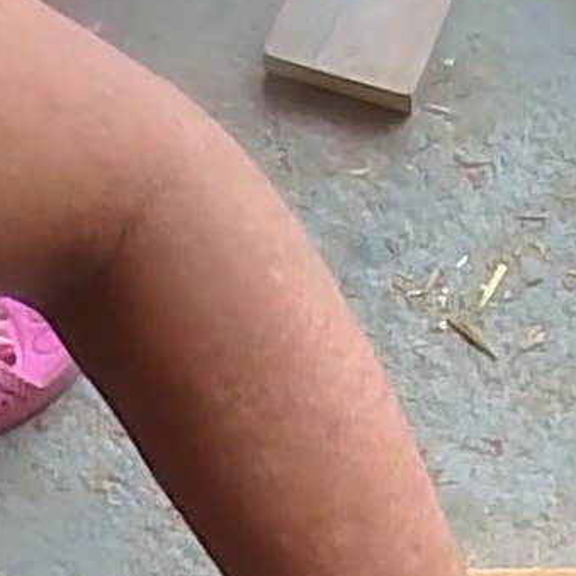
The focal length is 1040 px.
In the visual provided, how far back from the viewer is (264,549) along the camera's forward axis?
0.254 meters

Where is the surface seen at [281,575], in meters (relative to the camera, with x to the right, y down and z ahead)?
(-0.001, 0.068, 0.254)

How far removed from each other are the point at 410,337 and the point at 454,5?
192mm

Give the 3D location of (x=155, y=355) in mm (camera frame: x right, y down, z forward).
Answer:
(-31, 16, 244)

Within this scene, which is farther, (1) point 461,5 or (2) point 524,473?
(1) point 461,5

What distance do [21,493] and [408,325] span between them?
0.193 meters

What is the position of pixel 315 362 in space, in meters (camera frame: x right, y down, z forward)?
(0.006, 0.017, 0.247)

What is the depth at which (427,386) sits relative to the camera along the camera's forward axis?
48.3cm

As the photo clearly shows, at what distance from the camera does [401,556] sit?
25.4 centimetres

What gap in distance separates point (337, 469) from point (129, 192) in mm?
81

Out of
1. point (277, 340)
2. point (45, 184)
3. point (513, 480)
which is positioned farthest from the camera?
point (513, 480)

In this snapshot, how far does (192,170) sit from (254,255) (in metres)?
0.024

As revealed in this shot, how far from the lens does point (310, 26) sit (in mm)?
545

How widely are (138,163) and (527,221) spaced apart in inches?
12.55

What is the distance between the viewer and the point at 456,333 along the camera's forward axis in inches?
19.28

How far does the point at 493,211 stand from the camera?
0.513 metres

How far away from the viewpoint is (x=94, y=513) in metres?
0.476

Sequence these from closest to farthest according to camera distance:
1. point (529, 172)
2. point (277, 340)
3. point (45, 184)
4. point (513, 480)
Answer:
1. point (45, 184)
2. point (277, 340)
3. point (513, 480)
4. point (529, 172)

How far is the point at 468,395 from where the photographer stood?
1.573ft

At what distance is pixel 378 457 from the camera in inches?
10.00

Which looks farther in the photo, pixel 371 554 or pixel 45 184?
pixel 371 554

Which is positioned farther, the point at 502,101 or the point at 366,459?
the point at 502,101
